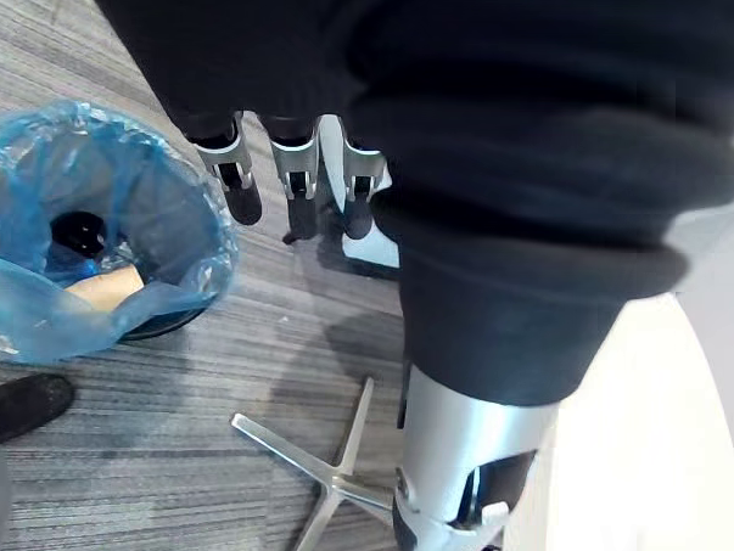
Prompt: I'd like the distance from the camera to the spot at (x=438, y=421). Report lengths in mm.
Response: 74

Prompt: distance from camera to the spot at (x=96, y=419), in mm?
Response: 526

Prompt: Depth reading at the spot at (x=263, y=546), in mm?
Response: 608

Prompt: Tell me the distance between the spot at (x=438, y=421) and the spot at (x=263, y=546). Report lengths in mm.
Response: 707

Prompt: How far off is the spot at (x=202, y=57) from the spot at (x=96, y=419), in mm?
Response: 627

